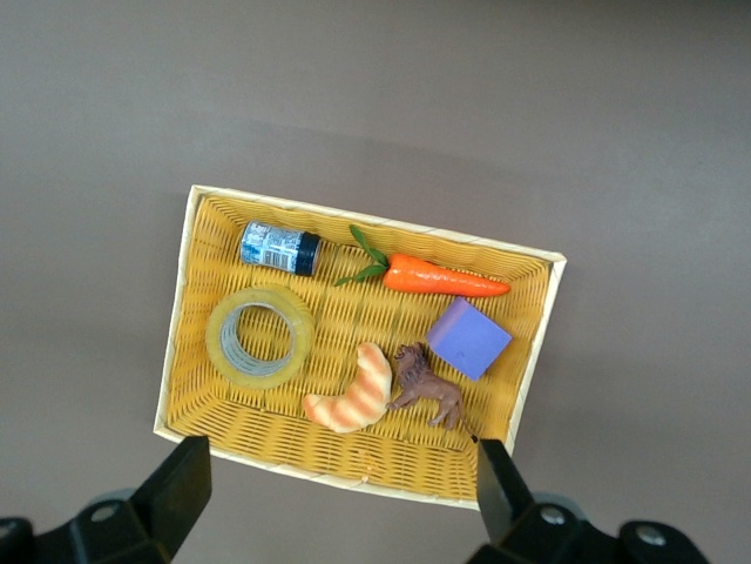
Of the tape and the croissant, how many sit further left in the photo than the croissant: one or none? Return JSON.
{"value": "one"}

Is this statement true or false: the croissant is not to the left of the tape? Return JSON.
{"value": "true"}

